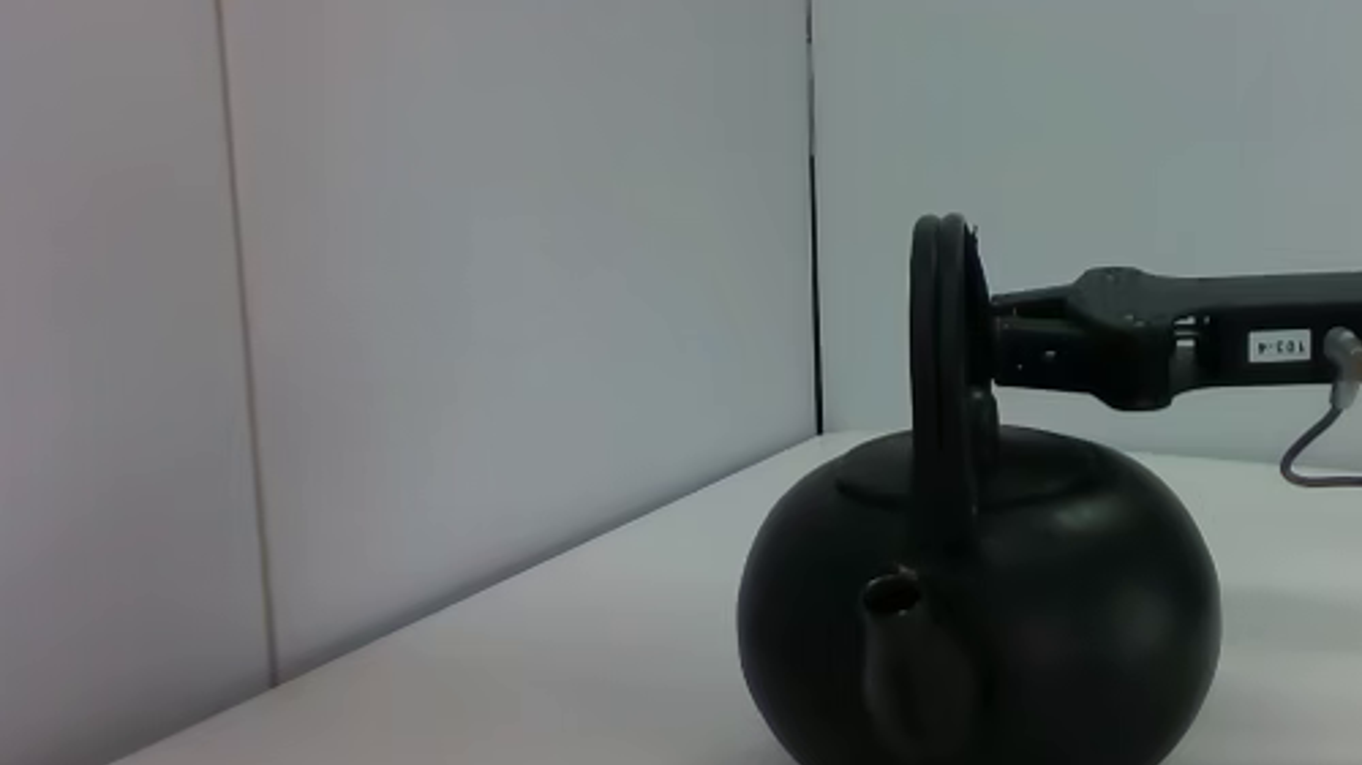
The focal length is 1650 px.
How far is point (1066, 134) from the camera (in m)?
0.90
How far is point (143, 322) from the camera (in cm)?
54.9
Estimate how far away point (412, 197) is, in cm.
66.2
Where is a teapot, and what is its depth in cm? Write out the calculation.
Position in the image: (984, 616)
Edges: (757, 709), (1099, 447)
Apparent size = sqrt((1099 - 757)**2 + (709 - 447)**2) = 431 px
True size ~ 12.3 cm
Depth = focal length * true size / apparent size = 1650 * 12.3 / 431 = 47.1 cm
